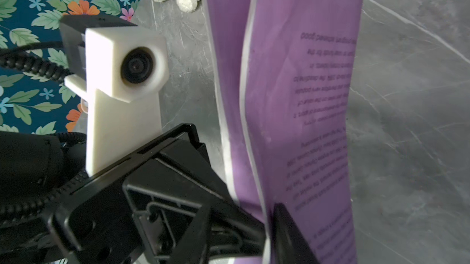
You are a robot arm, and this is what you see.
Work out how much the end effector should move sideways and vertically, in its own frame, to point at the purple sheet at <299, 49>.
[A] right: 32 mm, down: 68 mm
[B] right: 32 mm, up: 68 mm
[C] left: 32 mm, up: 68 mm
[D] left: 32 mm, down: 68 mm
B
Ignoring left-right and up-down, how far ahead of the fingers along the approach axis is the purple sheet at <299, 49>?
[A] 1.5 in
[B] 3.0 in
A
